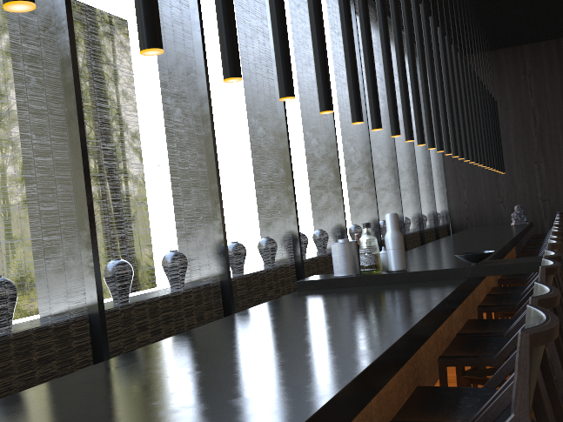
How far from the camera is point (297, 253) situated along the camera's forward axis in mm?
6423

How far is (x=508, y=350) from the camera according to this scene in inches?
125

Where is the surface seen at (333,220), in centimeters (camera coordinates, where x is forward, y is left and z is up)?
(766, -52, -10)

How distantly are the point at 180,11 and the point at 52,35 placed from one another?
142cm

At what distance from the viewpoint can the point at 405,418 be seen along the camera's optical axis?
2.36 metres

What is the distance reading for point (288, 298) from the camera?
4253 millimetres

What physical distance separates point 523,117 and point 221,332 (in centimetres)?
1243

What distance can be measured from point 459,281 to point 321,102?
55.7 inches

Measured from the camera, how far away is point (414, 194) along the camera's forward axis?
39.4ft

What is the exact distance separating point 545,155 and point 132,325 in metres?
11.8

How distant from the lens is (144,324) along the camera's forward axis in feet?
13.5

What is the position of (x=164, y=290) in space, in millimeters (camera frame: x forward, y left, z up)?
(4329, 658, -447)

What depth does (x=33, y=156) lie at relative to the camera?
337 centimetres

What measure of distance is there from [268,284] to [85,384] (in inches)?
141

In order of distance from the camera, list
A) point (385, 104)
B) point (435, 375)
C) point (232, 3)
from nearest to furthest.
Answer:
point (232, 3)
point (435, 375)
point (385, 104)

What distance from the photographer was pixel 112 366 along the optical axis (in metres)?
2.56

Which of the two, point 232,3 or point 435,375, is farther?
point 435,375

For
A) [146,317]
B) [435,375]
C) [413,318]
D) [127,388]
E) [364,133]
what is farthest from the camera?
[364,133]

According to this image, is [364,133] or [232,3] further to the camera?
[364,133]

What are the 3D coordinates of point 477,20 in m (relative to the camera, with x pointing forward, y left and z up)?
(12.04, -3.03, 2.95)

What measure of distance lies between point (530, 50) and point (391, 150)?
17.1 ft

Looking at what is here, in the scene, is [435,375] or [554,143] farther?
[554,143]

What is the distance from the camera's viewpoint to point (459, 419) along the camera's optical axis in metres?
2.33
